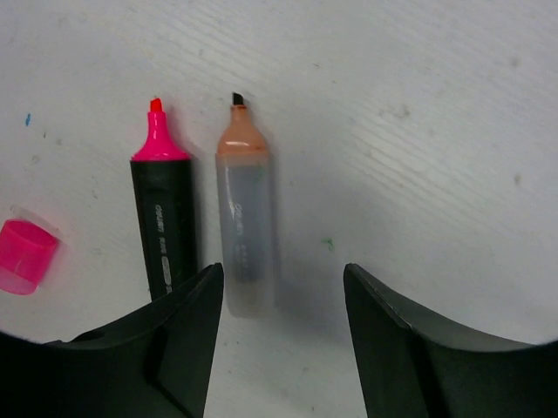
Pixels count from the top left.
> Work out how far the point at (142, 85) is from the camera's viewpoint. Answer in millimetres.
Maybe 158 mm.
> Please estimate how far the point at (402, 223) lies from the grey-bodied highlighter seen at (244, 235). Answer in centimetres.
Close to 7.3 cm.
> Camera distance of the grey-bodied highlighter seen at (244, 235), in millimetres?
The camera is 153 mm from the grey-bodied highlighter seen at (244, 235).
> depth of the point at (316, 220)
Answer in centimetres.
Looks like 16.3 cm.
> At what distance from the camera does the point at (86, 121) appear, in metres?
Its depth is about 0.163 m.
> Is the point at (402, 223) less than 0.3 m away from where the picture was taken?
yes
